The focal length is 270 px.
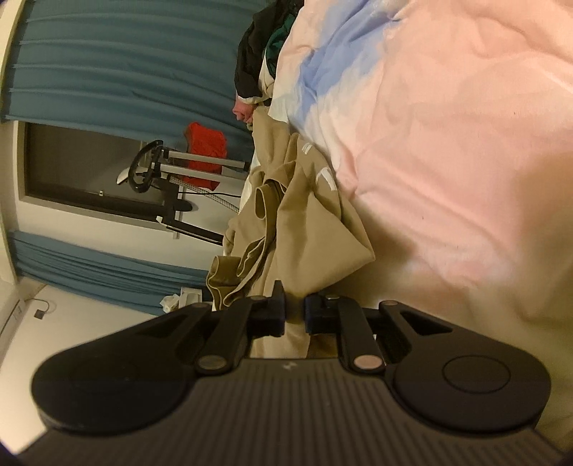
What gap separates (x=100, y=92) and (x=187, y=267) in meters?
1.441

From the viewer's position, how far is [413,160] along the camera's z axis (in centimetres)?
16.6

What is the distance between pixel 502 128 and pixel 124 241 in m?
2.147

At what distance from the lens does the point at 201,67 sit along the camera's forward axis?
1243 millimetres

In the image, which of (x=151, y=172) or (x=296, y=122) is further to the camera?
(x=151, y=172)

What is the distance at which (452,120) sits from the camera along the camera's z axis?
13.4 centimetres

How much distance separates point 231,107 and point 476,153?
1462 mm

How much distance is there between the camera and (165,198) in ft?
5.830

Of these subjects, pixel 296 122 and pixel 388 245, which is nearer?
pixel 388 245

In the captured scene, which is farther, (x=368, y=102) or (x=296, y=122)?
(x=296, y=122)

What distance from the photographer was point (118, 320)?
1724 mm

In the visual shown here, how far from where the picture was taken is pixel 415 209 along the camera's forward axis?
16.1 cm

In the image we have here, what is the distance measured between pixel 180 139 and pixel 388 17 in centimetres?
144.0

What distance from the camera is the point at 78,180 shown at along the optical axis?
60.31 inches

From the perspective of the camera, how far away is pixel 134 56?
112.2 cm

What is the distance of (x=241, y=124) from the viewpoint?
1.436 meters

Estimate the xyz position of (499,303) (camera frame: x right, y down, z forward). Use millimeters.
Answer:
(101, 38, 96)

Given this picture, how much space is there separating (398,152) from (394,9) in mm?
160

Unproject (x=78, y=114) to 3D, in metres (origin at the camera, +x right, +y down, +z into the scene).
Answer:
(-1.324, -0.684, 1.153)

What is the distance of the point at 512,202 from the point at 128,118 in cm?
170.1

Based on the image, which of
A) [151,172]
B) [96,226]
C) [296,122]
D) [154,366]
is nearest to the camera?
[154,366]

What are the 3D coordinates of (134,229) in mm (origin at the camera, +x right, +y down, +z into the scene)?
(-1159, 37, 1732)

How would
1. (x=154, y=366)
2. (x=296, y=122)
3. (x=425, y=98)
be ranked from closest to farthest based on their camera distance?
(x=154, y=366) < (x=425, y=98) < (x=296, y=122)
